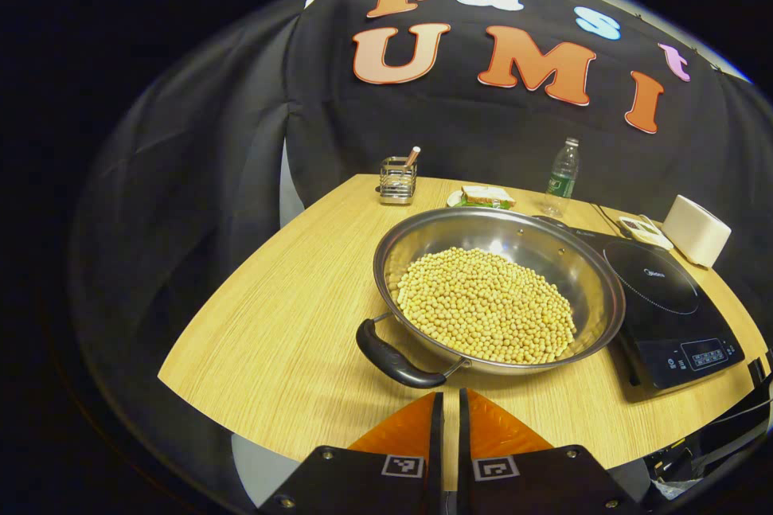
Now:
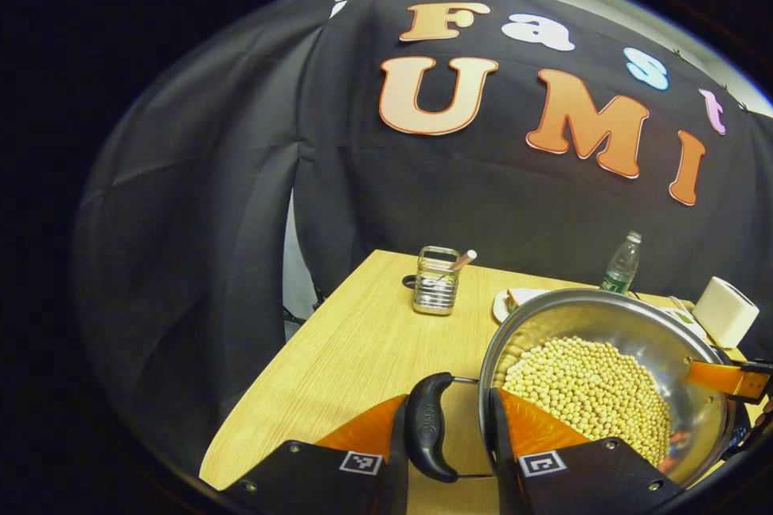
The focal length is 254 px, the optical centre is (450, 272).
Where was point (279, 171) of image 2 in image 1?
[273, 126]
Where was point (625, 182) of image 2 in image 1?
[577, 109]
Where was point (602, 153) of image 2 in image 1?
[549, 85]
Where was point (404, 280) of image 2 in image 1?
[377, 188]
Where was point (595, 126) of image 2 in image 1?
[541, 65]
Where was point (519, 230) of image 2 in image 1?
[480, 153]
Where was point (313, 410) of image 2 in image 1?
[290, 266]
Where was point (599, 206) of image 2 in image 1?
[553, 130]
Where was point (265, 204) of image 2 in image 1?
[263, 151]
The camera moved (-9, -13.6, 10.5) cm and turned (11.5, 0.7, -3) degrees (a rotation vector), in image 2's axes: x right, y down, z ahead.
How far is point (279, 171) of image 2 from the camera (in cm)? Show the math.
Same point in image 1: (273, 126)
Lens distortion: too large to triangulate
Estimated depth ≈ 50.9 cm
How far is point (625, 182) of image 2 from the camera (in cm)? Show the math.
Same point in image 1: (577, 109)
Lens distortion: too large to triangulate
Estimated depth ≈ 55.9 cm
